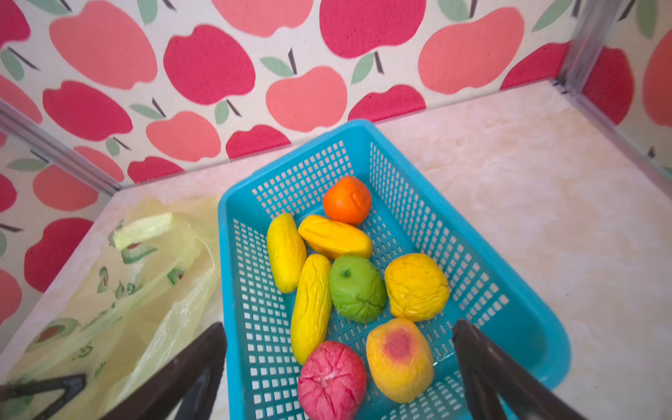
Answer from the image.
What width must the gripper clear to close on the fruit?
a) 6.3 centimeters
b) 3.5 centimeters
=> a) 6.3 centimeters
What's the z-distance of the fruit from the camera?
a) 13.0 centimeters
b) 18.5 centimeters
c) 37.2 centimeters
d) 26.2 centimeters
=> d) 26.2 centimeters
